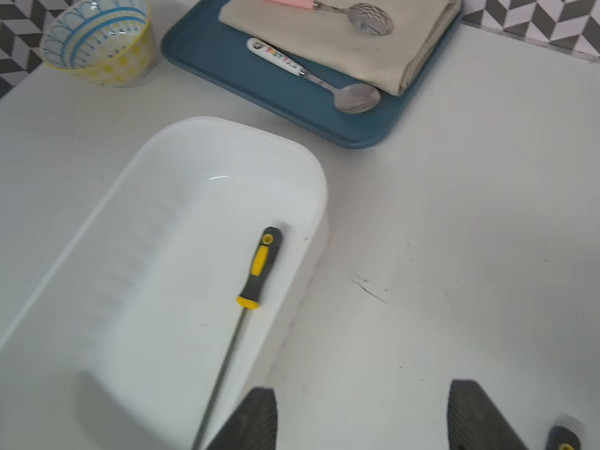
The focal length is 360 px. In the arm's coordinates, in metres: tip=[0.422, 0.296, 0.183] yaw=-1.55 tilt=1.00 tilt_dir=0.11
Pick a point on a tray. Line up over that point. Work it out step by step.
Tray: at (204, 46)
Going straight down, the gripper lands at: (370, 405)
Gap right in the image ≈ -0.177 m
Gap up in the image ≈ 0.338 m
Image right, in the arm's axes = (cos(yaw), sin(yaw)) = (cos(-1.55), sin(-1.55)) = (0.021, -1.000)
Image up, in the arm's axes = (-sin(yaw), cos(yaw)) = (1.000, 0.021)
Move = gap right × image right + gap up × image up = -0.177 × (0.021, -1.000) + 0.338 × (1.000, 0.021) = (0.334, 0.184) m
Target = tip + move = (0.422, 0.296) + (0.334, 0.184) = (0.756, 0.480) m
Distance to move = √(0.334² + 0.184²) = 0.381 m
Lined up before moving (within 0.02 m)? 0.381 ≥ 0.02, so no
